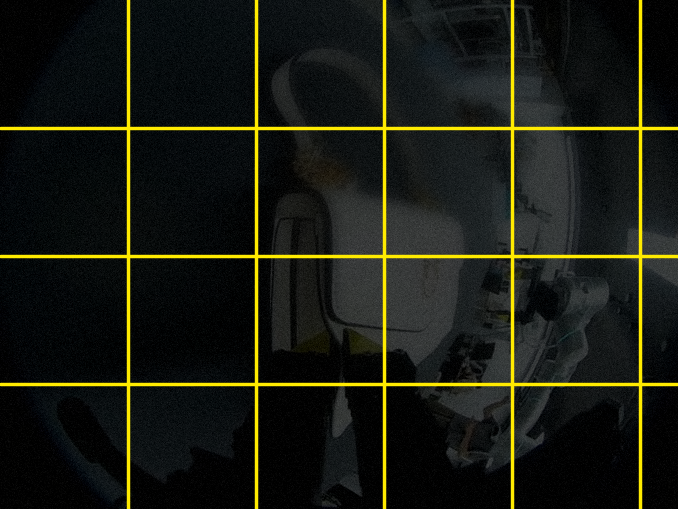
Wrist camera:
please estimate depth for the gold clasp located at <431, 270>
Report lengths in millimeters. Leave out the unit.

166

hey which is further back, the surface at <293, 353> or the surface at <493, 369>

surface at <493, 369>

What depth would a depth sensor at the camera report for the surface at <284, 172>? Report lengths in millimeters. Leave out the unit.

123

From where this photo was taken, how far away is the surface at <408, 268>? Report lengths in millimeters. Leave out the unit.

140

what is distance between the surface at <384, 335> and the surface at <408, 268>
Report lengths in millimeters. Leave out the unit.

46

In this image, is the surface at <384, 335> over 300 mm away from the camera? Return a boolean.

false

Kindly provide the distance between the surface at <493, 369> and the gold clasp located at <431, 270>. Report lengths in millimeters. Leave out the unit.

5280

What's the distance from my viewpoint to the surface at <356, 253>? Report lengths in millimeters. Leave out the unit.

107

